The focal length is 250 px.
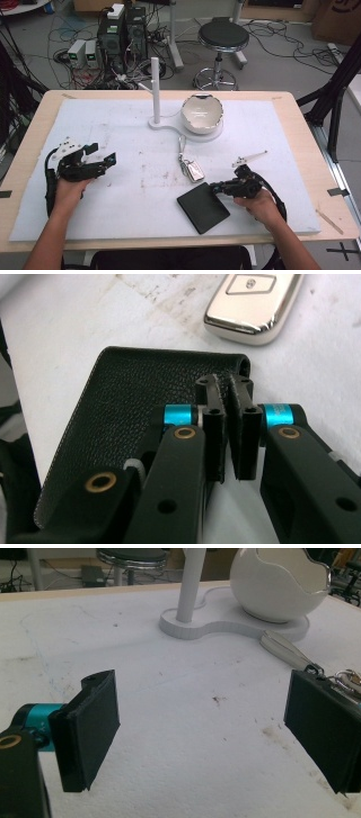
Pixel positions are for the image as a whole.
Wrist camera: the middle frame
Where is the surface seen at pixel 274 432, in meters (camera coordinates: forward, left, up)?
(0.072, -0.029, -0.007)

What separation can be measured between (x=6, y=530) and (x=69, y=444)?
0.173 metres

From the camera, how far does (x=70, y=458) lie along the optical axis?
129 mm

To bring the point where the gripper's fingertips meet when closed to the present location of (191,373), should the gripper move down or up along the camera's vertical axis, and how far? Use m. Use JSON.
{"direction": "up", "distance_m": 0.024}

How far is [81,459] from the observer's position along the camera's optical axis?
0.126 metres

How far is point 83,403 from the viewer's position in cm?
14.5

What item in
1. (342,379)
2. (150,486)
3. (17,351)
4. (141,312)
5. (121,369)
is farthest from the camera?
(17,351)

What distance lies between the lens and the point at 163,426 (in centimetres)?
8.9

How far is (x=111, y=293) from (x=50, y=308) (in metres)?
0.094

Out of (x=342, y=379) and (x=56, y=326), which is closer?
(x=342, y=379)

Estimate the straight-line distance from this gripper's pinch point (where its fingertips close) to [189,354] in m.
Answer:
0.041

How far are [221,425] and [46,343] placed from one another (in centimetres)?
22.9

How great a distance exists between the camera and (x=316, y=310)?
0.389 feet

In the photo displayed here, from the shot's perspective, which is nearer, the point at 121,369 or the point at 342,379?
the point at 342,379

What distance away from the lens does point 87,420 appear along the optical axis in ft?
0.450

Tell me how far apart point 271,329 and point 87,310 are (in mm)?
186

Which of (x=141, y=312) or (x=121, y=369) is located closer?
(x=121, y=369)

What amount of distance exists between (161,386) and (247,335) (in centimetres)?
5.0

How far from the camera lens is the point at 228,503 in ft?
0.343

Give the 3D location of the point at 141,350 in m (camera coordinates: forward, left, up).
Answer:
(0.147, 0.022, 0.035)

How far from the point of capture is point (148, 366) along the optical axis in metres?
0.136

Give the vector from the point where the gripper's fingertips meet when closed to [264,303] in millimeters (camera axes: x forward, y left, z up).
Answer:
(2, -21, 57)

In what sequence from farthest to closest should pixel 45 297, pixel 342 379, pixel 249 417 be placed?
1. pixel 45 297
2. pixel 342 379
3. pixel 249 417

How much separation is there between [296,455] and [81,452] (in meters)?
0.104

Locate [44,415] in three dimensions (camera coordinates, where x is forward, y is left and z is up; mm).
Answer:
(201, 105, -5)

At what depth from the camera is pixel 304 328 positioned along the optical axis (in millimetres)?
118

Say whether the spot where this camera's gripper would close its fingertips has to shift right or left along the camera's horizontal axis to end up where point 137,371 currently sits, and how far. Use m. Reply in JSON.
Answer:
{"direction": "left", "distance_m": 0.043}
